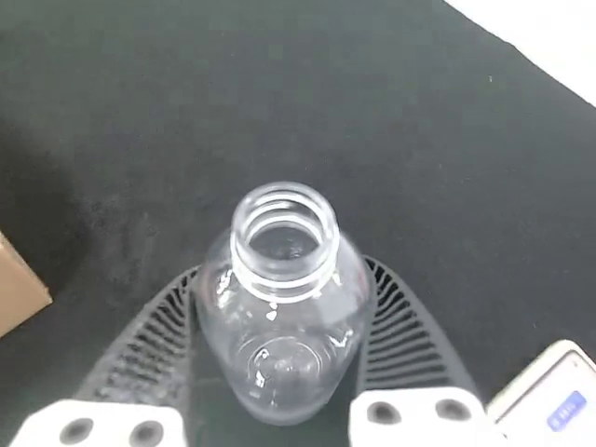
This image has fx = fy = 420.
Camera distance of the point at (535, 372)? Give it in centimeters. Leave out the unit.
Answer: 19.1
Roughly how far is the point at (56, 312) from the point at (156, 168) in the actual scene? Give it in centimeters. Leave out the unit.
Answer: 8.4
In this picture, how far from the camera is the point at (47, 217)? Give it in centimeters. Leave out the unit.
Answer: 20.1
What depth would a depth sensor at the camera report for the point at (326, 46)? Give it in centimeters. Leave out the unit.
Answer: 29.5
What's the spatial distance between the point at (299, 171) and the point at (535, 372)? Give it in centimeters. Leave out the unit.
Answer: 14.8
